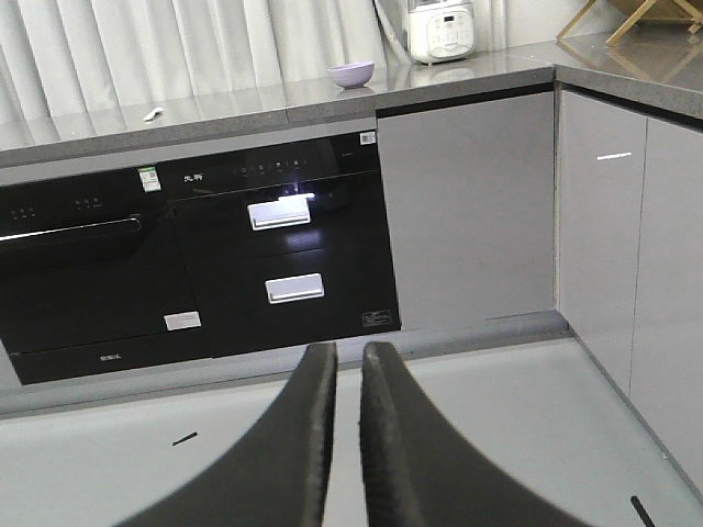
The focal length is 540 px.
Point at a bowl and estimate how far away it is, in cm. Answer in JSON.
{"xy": [352, 75], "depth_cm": 148.0}
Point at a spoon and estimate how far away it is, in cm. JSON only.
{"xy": [154, 113], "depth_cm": 157.4}
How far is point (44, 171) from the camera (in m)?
1.42
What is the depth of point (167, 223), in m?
1.49
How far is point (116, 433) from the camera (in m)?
1.58
